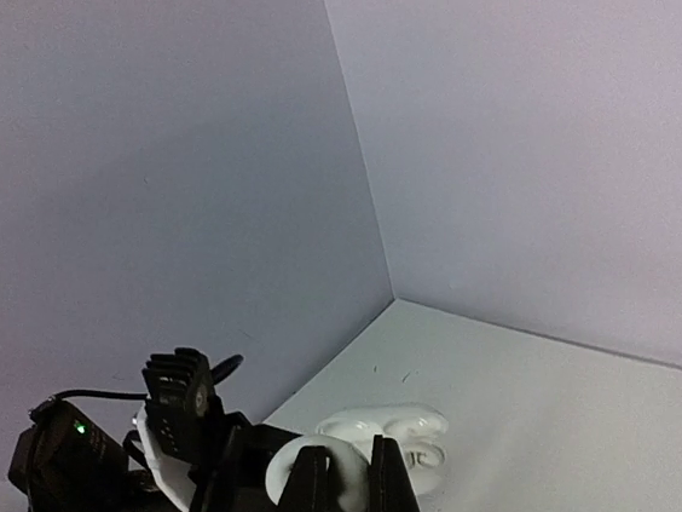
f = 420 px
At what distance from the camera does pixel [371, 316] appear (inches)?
35
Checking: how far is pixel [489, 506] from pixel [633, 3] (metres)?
0.66
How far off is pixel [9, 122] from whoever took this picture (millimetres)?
350
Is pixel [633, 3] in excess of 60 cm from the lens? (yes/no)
No
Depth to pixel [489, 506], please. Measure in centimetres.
44
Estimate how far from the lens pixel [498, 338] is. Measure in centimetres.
72
